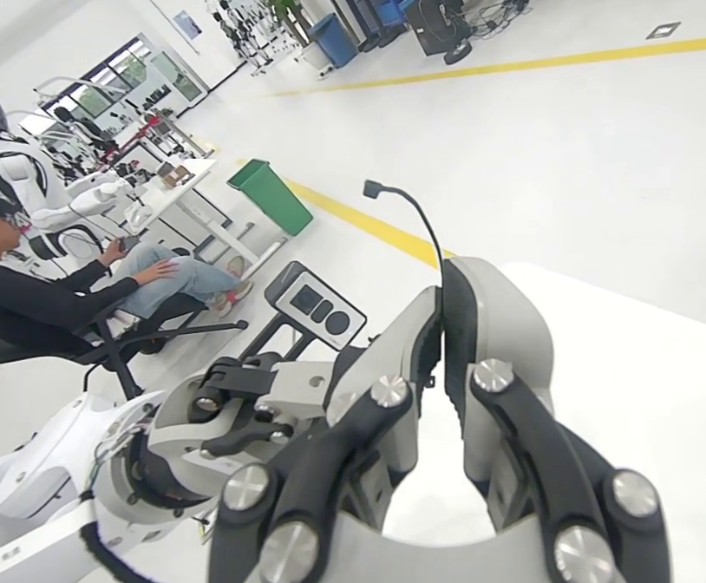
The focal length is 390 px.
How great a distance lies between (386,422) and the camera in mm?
80

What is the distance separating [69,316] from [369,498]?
212.9 centimetres

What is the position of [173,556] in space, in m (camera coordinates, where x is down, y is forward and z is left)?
(0.942, 1.587, 0.605)

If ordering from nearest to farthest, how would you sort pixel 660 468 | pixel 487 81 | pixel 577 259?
1. pixel 660 468
2. pixel 577 259
3. pixel 487 81

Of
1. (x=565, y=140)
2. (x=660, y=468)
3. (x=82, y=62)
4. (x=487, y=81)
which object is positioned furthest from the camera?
(x=82, y=62)

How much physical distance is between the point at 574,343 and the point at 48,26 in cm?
702.9

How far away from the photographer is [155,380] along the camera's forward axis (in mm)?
2570

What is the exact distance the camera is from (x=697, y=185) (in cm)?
105.7

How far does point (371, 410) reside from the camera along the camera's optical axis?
0.082 metres

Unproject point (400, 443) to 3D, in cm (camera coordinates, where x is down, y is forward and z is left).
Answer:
(3.3, 8.3, -1.1)

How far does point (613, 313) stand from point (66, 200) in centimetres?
268.8

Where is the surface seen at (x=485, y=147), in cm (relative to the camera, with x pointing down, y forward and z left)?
(-78.2, 197.8, -72.4)

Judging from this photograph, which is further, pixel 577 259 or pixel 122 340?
pixel 122 340

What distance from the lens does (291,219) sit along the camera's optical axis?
2642 millimetres

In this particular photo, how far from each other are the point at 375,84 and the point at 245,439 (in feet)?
13.970

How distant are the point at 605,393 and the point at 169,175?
2.651 metres

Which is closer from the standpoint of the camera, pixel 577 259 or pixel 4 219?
pixel 577 259

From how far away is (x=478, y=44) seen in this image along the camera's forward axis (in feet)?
9.769

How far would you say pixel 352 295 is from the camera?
1.865 m

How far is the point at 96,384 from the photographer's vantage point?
2.901 metres

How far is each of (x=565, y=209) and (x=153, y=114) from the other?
584.7cm

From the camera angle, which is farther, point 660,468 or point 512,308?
point 660,468

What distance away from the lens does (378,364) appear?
95mm
